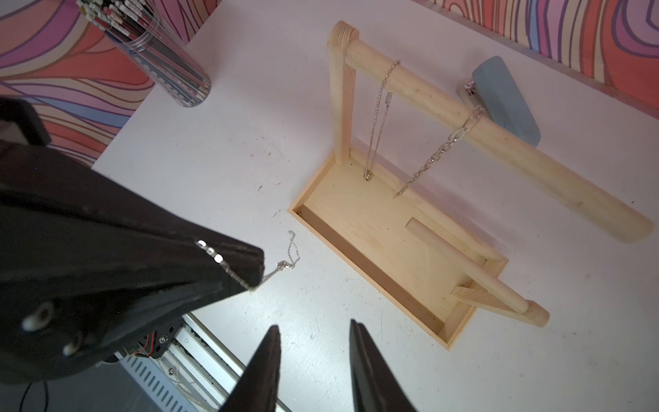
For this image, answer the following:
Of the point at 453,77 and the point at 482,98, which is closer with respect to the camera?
the point at 482,98

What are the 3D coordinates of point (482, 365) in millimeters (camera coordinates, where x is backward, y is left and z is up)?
(-348, -249, -225)

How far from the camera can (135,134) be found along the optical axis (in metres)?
0.48

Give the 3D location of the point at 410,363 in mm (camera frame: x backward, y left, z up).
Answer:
(-358, -144, -229)

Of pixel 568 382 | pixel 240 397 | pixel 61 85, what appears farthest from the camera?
pixel 61 85

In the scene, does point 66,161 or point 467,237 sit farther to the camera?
point 467,237

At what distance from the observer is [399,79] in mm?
174

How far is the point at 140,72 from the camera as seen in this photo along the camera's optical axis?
49.8cm

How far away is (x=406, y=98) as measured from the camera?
6.94 inches

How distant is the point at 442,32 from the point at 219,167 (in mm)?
500

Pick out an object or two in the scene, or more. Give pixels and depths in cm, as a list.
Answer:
- blue stapler (506, 100): 35.6 cm

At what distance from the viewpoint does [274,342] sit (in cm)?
8.2

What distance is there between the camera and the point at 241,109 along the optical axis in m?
0.47

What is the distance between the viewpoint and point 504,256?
0.34 m

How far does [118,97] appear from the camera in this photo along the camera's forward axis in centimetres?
49.5

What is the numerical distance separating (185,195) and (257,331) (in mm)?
272

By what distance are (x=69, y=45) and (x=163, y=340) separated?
50.2 cm

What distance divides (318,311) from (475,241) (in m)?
0.27
